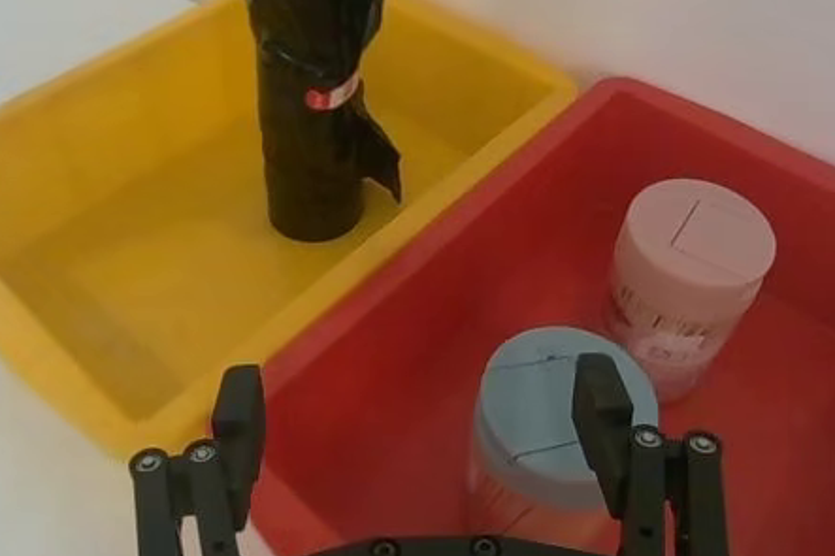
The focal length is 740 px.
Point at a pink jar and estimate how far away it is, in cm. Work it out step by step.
Location: (694, 255)
Opposite edges: (617, 241), (737, 323)
Size in the image = √((737 − 617)² + (323 − 241)²) = 145 px
Physical size ≈ 4.9 cm
Distance = focal length × physical size ÷ size in the image = 740 × 4.9 ÷ 145 = 25.0 cm
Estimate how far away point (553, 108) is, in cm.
31.5
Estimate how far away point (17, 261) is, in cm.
34.2
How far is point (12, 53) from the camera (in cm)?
45.8
